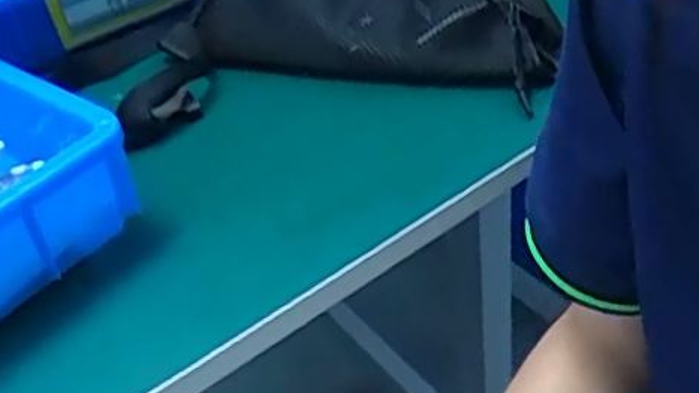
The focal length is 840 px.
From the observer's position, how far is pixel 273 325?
17.17 inches

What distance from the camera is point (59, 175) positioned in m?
0.426

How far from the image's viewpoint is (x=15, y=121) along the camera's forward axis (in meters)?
0.571

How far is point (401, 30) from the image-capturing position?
1.853ft

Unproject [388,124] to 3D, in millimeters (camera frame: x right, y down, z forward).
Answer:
(25, -46, 535)

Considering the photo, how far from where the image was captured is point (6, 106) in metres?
0.567

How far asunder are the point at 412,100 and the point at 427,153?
5.2cm

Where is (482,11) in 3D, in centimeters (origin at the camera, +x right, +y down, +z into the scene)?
(8.8, -12.3, 55.2)

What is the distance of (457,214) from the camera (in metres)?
0.486

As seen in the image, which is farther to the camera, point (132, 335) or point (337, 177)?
point (337, 177)

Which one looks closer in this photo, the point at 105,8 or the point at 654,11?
the point at 654,11

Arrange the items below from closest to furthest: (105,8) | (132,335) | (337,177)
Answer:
(132,335) < (337,177) < (105,8)

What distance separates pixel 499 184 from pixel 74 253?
24.7 centimetres

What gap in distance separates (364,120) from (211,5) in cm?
15.9

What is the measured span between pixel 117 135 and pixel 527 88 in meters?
0.258

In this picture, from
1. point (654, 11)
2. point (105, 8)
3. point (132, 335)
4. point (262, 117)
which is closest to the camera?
point (654, 11)

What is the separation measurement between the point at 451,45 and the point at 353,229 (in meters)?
0.160

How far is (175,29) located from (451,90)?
0.219 m

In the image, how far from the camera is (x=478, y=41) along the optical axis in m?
0.548

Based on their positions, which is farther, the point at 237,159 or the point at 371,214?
the point at 237,159

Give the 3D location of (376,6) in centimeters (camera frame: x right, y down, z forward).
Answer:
(1.8, -13.0, 57.3)

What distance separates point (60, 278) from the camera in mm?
471

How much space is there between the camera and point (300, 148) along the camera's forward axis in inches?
20.98
